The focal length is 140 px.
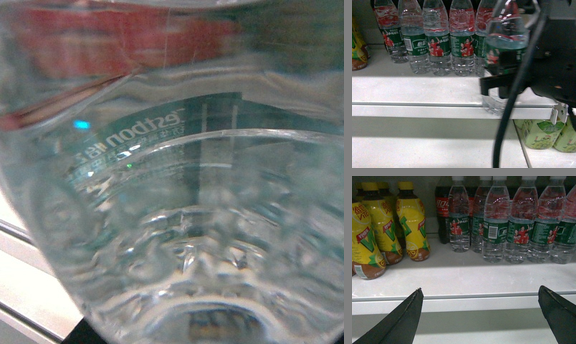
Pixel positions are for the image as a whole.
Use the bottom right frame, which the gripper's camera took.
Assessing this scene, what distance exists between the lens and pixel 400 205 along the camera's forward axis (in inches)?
12.79

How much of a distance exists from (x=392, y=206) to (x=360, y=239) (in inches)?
4.87

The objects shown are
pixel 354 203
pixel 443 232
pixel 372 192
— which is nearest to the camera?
pixel 354 203

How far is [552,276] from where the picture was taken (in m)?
0.344

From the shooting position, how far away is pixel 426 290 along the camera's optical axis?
1.006 ft

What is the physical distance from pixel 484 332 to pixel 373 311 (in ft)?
1.121

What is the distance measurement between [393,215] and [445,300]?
26.0 cm

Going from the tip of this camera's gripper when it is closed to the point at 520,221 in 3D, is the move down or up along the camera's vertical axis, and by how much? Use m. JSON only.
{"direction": "up", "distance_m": 0.124}

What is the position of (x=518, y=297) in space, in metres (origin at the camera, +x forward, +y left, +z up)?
(0.295, -0.109, -0.072)

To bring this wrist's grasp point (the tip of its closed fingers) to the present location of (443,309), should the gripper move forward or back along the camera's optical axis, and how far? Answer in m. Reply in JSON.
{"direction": "forward", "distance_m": 0.193}

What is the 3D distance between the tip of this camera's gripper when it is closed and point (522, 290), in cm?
23.5

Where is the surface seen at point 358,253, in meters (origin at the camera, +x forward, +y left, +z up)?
(0.295, 0.230, 0.020)

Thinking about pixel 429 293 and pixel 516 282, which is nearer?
pixel 429 293

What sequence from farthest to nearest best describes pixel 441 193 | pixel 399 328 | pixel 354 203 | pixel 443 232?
pixel 443 232 → pixel 441 193 → pixel 354 203 → pixel 399 328

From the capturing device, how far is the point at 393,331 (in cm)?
6.5

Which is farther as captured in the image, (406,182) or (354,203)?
(406,182)

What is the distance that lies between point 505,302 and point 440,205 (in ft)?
1.128

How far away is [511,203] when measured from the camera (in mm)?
338

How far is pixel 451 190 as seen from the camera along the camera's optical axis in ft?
1.245

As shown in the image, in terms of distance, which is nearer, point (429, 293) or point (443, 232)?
point (429, 293)

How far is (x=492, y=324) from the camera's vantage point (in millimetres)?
494

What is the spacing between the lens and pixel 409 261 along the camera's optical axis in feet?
1.341

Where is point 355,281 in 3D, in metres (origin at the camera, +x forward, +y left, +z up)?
(0.330, 0.264, -0.042)

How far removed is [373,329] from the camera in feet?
0.211

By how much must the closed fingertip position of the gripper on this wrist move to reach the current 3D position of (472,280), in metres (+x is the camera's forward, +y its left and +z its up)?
(0.234, -0.006, -0.019)

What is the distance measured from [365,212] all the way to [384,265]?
12.7cm

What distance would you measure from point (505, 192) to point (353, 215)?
317 millimetres
